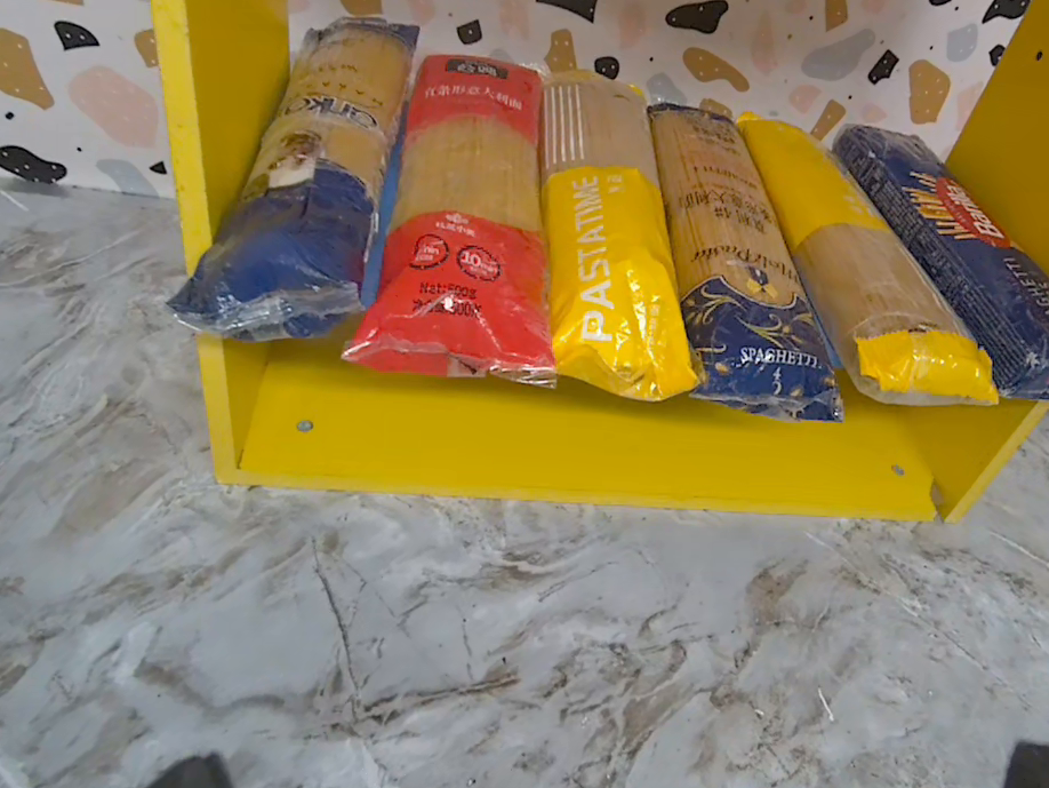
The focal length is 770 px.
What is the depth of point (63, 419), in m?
0.45
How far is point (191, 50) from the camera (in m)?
0.30
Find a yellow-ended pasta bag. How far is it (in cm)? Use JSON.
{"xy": [613, 288], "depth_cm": 36.5}
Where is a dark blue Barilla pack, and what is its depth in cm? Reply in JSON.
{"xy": [1032, 332], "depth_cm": 43.8}
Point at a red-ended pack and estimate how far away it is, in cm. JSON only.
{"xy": [461, 308], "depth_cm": 33.3}
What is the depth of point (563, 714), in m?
0.40
